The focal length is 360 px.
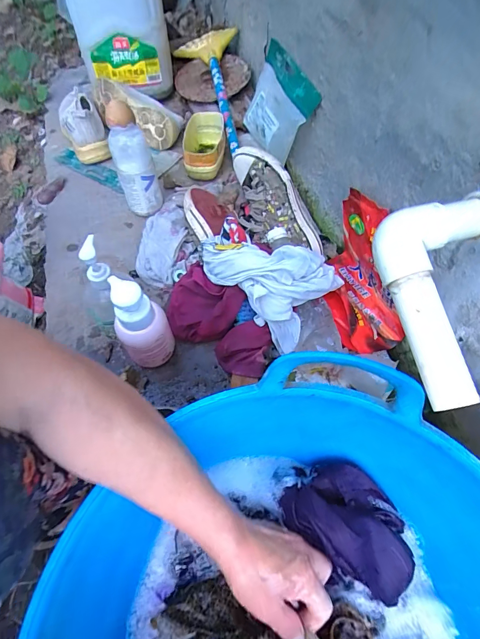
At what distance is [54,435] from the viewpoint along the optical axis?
22.1 cm

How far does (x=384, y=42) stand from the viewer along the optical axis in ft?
1.463

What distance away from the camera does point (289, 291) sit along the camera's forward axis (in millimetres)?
488

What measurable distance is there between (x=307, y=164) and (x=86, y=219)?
1.477 feet

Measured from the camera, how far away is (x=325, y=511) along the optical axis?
35.1 cm

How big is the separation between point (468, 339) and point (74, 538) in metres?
0.438

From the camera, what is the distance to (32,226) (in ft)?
2.556

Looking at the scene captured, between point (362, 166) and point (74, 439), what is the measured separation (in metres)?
0.525

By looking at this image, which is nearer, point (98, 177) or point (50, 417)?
point (50, 417)

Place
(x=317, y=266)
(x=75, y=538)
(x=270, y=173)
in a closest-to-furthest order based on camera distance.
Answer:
1. (x=75, y=538)
2. (x=317, y=266)
3. (x=270, y=173)

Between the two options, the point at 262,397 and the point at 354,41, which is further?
the point at 354,41

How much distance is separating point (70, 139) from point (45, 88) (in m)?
0.417

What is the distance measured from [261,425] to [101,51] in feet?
2.722

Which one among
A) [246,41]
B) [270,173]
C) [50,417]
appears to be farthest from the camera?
[246,41]

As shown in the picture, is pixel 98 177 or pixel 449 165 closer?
pixel 449 165

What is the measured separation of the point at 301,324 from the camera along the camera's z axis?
512 millimetres

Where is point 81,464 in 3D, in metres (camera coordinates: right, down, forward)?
(-0.103, 0.094, 0.234)

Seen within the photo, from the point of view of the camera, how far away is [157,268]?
1.963 ft

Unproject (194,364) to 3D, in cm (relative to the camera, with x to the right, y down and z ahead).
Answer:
(-6.8, 6.7, 53.7)

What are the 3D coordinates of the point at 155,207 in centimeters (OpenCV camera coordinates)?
(-15.8, -21.2, 68.1)

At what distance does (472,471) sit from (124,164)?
622mm

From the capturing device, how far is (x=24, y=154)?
2.971 feet

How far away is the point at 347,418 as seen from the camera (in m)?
0.349
